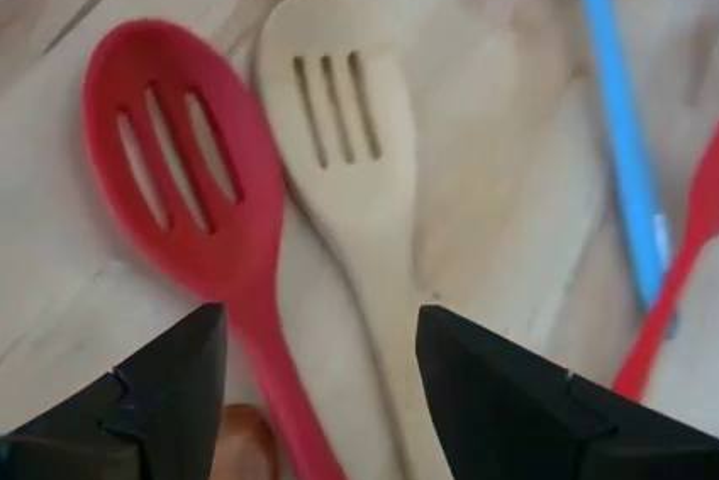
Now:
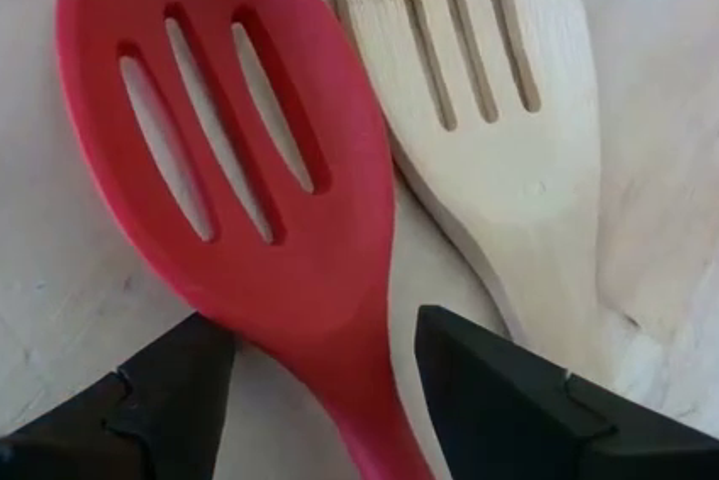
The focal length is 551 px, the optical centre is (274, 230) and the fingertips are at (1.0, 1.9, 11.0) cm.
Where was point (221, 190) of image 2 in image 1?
[176, 199]
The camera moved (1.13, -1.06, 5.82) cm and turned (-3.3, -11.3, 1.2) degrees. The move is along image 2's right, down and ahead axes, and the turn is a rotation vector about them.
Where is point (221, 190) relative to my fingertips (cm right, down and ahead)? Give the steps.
Match in image 1: (176, 199)
Lens distortion: small
Corrected for the turn = (176, 199) rotated by (3.3, 11.3, -1.2) degrees = (285, 169)
Shift in x = 285 - 221 = 64 px
Pixels from centre = 285 - 274 = 11 px
Depth = (focal length · move right - pixels from centre · move ahead) / shift = (551 · 1.13 - 11 · 5.82) / 64 = (622.63 - 64.02) / 64 = 558.61 / 64 = 8.7 cm
Right of the camera = (x - centre x) · depth / focal length = (221 - 274) · 8.7 / 551 = -0.8 cm
Down from the camera = (y - centre y) · depth / focal length = (190 - 230) · 8.7 / 551 = -0.6 cm
Offset = (right, down, depth) - fingertips = (-0.8, -0.6, 8.7) - (1.0, 1.9, 11.0) = (-1.8, -2.5, -2.3) cm
Would the fingertips close on that exact spot? no
